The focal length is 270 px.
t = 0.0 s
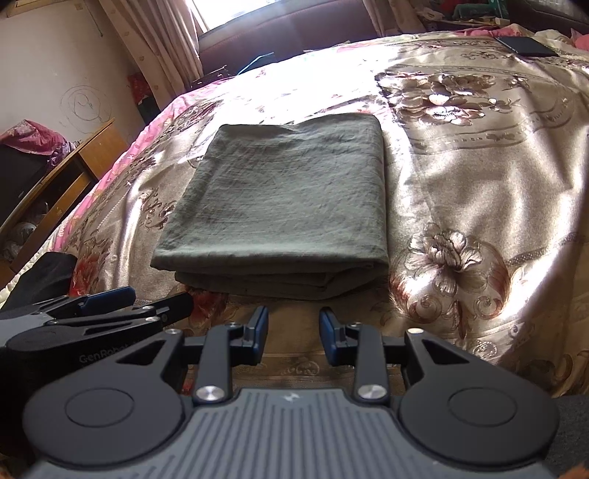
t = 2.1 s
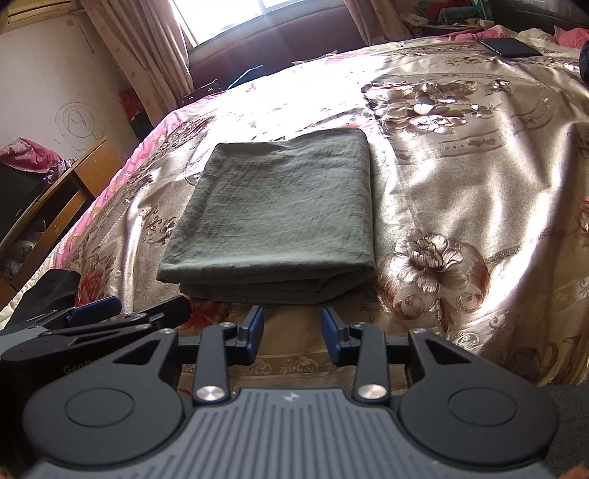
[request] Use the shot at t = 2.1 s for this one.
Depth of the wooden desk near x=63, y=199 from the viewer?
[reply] around 101.6cm
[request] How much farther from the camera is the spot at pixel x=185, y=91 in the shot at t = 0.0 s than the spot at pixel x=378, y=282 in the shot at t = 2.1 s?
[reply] 171.2cm
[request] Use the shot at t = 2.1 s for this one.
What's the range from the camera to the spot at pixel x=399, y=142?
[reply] around 29.4cm
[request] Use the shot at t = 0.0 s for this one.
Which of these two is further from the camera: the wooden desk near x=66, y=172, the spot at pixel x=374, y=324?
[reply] the wooden desk near x=66, y=172
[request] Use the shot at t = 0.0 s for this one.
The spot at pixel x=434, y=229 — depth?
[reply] around 17.3cm
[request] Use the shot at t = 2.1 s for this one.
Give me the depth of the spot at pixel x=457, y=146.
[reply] around 25.0cm
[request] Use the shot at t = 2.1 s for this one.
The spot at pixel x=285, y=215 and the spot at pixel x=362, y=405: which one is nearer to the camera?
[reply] the spot at pixel x=362, y=405
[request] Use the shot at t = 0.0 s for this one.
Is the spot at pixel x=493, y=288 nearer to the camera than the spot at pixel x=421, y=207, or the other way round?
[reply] the spot at pixel x=493, y=288
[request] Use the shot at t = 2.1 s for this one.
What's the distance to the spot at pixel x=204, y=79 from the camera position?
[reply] around 186.0cm
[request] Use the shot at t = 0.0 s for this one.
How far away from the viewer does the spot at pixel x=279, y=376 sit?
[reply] around 16.0cm
